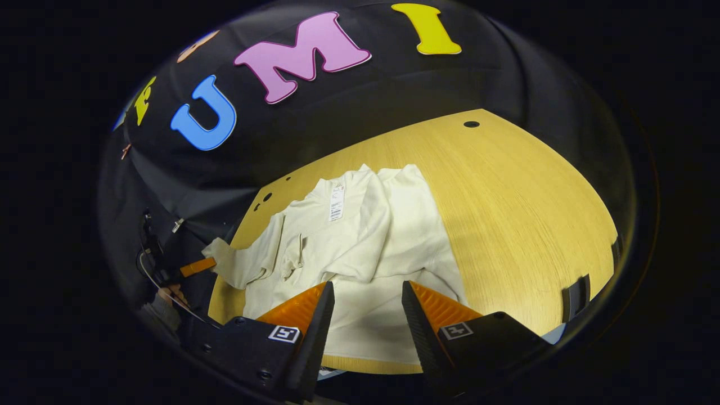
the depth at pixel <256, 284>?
14.4 inches

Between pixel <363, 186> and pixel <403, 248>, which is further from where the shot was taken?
pixel <363, 186>

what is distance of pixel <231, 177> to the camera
27.9 inches

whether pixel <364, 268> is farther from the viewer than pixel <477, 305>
yes

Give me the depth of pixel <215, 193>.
28.5 inches

